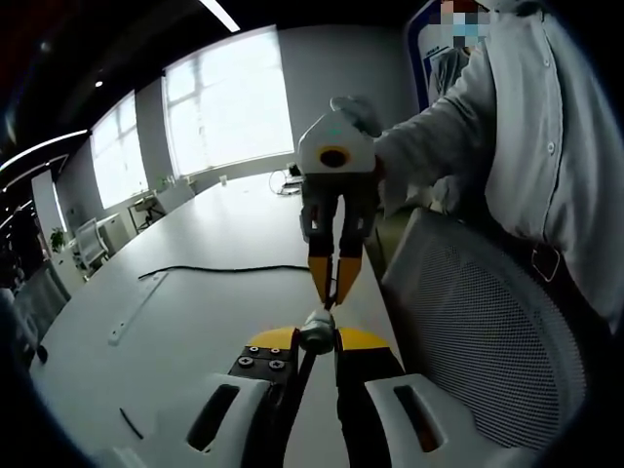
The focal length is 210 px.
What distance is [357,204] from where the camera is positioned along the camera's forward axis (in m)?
0.20

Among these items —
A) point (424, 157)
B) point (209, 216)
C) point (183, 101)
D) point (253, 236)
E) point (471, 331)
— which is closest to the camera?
point (471, 331)

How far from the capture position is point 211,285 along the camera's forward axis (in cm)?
43.6

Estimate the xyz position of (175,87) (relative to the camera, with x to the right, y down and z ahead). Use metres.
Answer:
(-1.976, -2.087, 1.807)

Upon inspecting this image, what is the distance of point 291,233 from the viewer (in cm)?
62.9

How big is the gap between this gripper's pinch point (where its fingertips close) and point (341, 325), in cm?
21.2

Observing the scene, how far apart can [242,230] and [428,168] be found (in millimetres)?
621

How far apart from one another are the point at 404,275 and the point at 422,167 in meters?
0.18

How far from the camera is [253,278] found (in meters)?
0.45

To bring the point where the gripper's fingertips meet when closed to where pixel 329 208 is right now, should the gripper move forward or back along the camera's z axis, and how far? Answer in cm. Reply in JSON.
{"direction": "forward", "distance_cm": 10.2}

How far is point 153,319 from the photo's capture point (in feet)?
1.08

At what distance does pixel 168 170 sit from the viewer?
2.29m

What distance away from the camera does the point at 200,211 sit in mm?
1069

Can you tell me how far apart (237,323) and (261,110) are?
2.40 m

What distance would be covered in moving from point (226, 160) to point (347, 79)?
173.9 centimetres

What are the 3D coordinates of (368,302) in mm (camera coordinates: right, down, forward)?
(91, 117, 341)

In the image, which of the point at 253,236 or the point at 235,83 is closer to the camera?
the point at 253,236

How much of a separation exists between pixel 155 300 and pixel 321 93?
7.650 feet

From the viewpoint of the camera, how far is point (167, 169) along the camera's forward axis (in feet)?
7.48

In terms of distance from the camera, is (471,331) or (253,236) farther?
(253,236)

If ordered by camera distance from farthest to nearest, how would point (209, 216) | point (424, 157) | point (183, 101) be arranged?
1. point (183, 101)
2. point (209, 216)
3. point (424, 157)

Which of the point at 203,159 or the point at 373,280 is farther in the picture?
the point at 203,159

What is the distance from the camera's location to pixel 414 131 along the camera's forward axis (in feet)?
0.83

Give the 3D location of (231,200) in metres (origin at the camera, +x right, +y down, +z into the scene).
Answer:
(-0.503, -0.213, 1.149)

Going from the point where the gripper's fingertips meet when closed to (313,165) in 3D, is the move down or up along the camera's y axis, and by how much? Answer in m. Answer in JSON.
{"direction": "up", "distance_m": 0.125}

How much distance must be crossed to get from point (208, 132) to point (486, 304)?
2877 millimetres

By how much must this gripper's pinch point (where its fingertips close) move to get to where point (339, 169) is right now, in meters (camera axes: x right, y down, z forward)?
(0.019, -0.122, 0.073)
